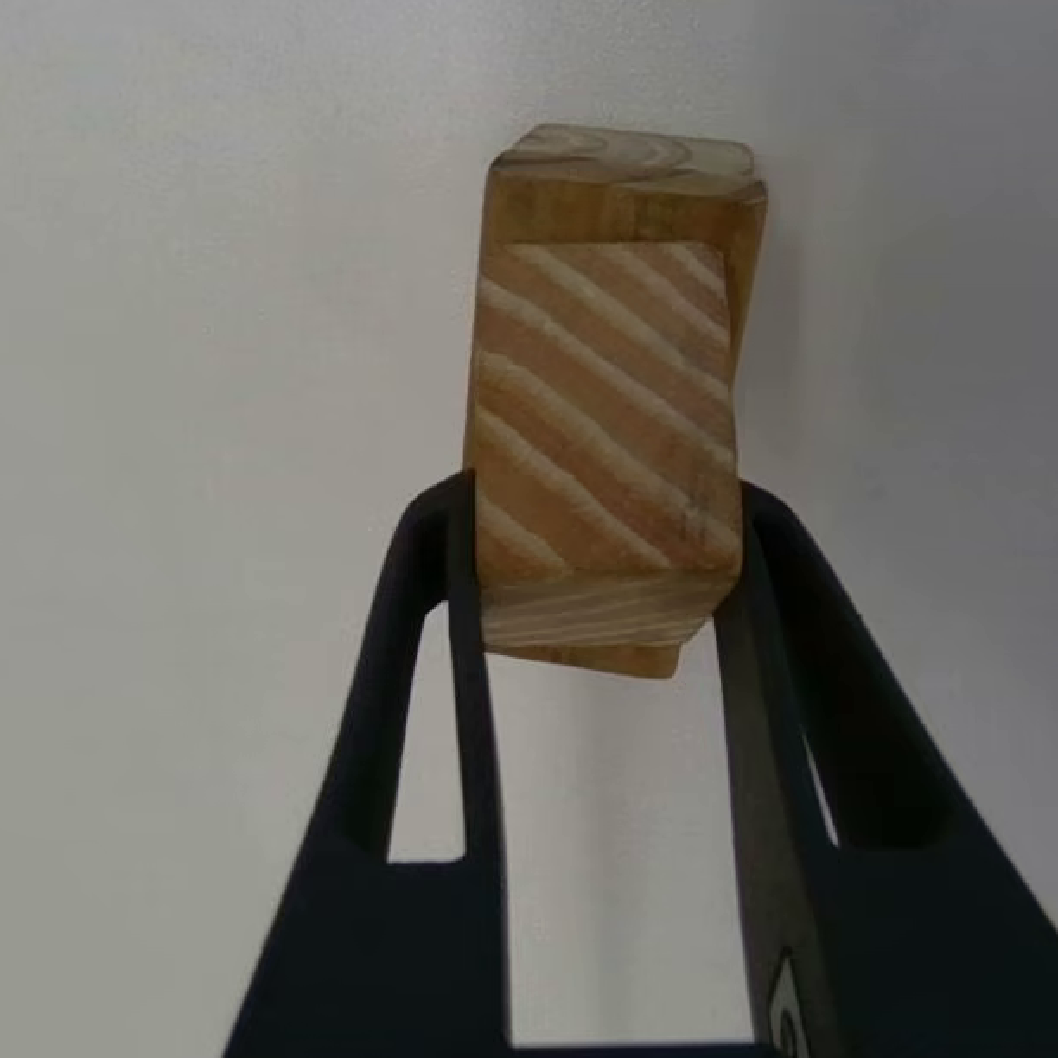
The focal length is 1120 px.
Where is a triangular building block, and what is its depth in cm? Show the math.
Position in the image: (607, 426)
Endpoints: (469, 465), (733, 449)
Size in the image = √((733 - 469)² + (465 - 449)²) = 264 px
Physical size ≈ 2.6 cm
Depth = focal length · physical size / size in the image = 1120 · 2.6 / 264 = 11.0 cm
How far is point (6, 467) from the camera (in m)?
0.199
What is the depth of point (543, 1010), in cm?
23.7
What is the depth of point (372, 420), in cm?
18.0
